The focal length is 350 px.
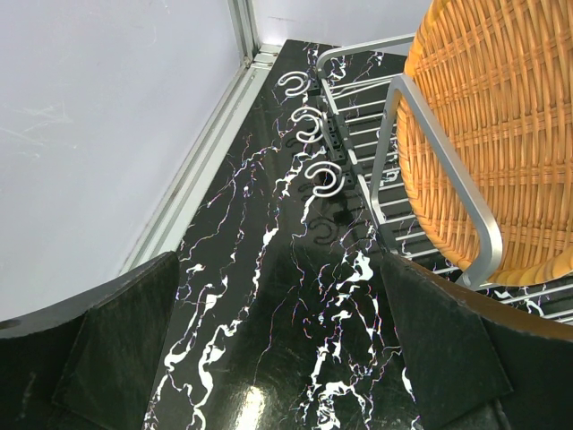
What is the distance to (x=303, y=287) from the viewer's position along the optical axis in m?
0.422

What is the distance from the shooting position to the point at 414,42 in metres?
0.240

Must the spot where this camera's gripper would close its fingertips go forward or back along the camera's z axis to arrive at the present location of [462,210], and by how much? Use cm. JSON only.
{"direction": "forward", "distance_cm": 7.3}

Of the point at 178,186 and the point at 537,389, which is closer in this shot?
the point at 537,389

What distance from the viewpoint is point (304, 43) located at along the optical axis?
25.68 inches

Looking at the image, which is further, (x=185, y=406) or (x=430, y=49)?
(x=185, y=406)

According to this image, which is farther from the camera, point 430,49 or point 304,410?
point 304,410

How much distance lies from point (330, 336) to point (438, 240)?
7.70 inches

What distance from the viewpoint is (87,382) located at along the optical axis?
78 millimetres

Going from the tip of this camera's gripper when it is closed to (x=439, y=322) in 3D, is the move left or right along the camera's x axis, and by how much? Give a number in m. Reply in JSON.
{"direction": "right", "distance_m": 0.044}

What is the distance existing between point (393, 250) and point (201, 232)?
253 mm

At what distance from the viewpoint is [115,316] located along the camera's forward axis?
3.61 inches

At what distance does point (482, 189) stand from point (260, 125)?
0.405 meters

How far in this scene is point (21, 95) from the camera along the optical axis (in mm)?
311

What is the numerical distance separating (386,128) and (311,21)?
1.393ft

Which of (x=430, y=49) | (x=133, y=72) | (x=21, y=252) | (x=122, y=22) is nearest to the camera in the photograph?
(x=430, y=49)

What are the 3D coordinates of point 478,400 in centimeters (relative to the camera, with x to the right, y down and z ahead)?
(4.3, 4.1, 7.8)

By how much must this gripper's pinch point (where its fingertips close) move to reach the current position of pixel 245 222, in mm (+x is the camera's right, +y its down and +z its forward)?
(-55, -13, 323)

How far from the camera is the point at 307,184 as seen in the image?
1.620 ft

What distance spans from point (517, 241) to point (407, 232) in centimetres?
26.7

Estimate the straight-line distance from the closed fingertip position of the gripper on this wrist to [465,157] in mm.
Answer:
146

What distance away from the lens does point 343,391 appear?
36.3cm

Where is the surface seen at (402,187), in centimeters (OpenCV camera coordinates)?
(15.8, -4.2, 47.9)

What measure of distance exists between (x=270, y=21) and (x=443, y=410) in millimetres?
690

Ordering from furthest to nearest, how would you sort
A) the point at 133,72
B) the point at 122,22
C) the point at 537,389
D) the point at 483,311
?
the point at 133,72, the point at 122,22, the point at 483,311, the point at 537,389

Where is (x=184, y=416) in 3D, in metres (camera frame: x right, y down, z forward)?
(-0.108, 0.208, 0.364)

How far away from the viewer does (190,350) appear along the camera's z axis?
0.396 m
